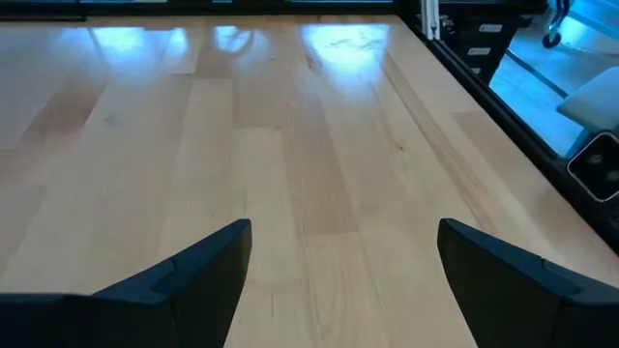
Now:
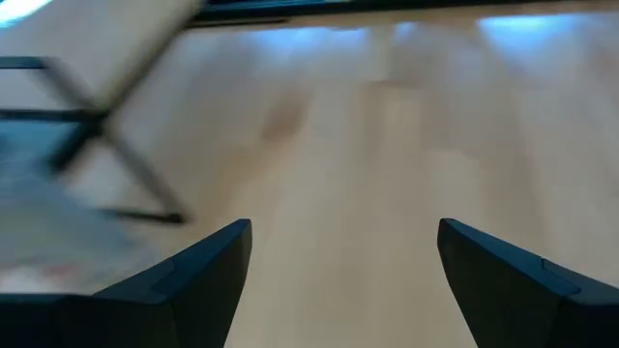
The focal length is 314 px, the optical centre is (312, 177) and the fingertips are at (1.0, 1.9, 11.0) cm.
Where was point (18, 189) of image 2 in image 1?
out of view
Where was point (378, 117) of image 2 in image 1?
[184, 105]
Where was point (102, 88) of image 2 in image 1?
out of view
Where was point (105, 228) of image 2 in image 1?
out of view
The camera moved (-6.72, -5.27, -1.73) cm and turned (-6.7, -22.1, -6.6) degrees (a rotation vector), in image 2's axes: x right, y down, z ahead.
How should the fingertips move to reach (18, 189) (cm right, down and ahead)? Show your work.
In image 1: out of view, so can't triangulate
Depth by eye ≈ 17.5 cm
Right of the camera ≈ -16.6 cm
Down from the camera ≈ 0.7 cm
From the fingertips = (right, down, depth) − fingertips = (-16.6, 0.7, 17.5) − (1.0, 1.9, 11.0) = (-17.6, -1.2, 6.5) cm
Between the fingers? no
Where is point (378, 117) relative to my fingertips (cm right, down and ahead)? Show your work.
In image 1: (184, 105)
Lens distortion: small
Corrected for the turn = (184, 105) rotated by (6.7, 22.1, 6.6) degrees = (320, 64)
Disparity in x = 320 − 378 = -58 px
Pixels from centre = 320 − 312 = 8 px
Depth = (focal length × move right − pixels from centre × move ahead) / disparity = (314 × (-6.72) − 8 × (-1.73)) / (-58) = (-2110.08 − (-13.84)) / (-58) = -2096.24 / (-58) = 36.1 cm
Right of the camera = (x − centre x) × depth / focal length = (378 − 312) × 36.1 / 314 = 7.6 cm
Down from the camera = (y − centre y) × depth / focal length = (117 − 177) × 36.1 / 314 = -6.9 cm
From the fingertips = (right, down, depth) − fingertips = (7.6, -6.9, 36.1) − (1.0, 1.9, 11.0) = (6.6, -8.8, 25.1) cm
Between the fingers? no
